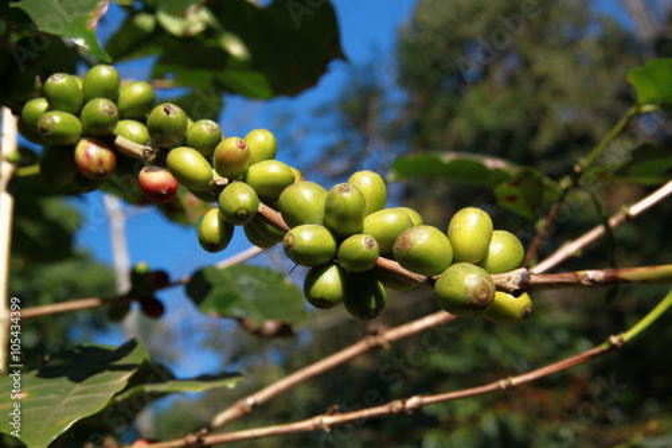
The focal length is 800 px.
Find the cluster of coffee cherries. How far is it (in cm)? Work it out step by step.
Pixel: (277, 186)
Opposite edges: (27, 101), (527, 303)
Size in the image = √((527 − 27)² + (303 − 101)²) = 539 px
Physical size ≈ 15.0 cm
Depth = focal length × physical size ÷ size in the image = 800 × 15.0 ÷ 539 = 22.3 cm
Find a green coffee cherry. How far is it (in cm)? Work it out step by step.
Pixel: (464, 289)
Opposite edges: (434, 287), (493, 293)
Size in the image = √((493 − 434)² + (293 − 287)²) = 59 px
Physical size ≈ 1.4 cm
Depth = focal length × physical size ÷ size in the image = 800 × 1.4 ÷ 59 = 19.0 cm
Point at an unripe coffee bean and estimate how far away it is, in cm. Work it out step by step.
Pixel: (424, 250)
Opposite edges: (394, 244), (452, 257)
Size in the image = √((452 − 394)² + (257 − 244)²) = 59 px
Physical size ≈ 1.5 cm
Depth = focal length × physical size ÷ size in the image = 800 × 1.5 ÷ 59 = 20.3 cm
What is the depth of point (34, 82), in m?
0.262
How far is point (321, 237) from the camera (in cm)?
21.1
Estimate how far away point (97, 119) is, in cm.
24.4
